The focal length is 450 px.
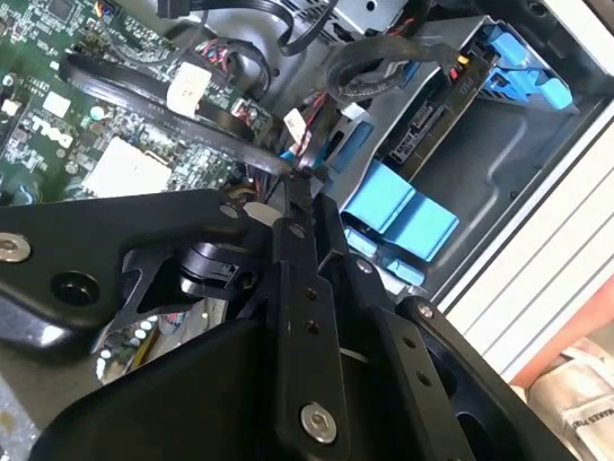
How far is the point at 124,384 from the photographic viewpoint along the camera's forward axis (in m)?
0.063

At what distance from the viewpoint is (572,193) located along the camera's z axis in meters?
0.416

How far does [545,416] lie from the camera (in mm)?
596

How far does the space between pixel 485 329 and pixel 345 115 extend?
0.312 metres

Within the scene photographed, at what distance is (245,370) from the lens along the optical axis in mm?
76

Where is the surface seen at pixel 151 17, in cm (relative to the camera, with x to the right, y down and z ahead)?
(-10.0, -13.7, 28.1)

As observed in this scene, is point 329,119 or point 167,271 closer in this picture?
point 167,271

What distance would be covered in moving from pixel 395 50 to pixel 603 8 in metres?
0.099

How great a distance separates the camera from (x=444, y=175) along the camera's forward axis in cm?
27.1

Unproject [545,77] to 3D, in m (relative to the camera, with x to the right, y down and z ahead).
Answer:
(0.105, -0.067, 0.200)

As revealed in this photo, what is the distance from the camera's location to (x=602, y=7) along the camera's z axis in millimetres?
177

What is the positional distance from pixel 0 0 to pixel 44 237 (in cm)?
26.2

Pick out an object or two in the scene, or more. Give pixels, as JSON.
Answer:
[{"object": "thin dark disk wire", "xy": [283, 166]}]

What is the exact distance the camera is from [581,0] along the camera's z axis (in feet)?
0.574

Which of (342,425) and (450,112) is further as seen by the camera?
(450,112)

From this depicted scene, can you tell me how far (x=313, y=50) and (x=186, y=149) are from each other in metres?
0.113

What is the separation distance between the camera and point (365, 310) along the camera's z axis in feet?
0.344

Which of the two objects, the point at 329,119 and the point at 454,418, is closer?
the point at 454,418
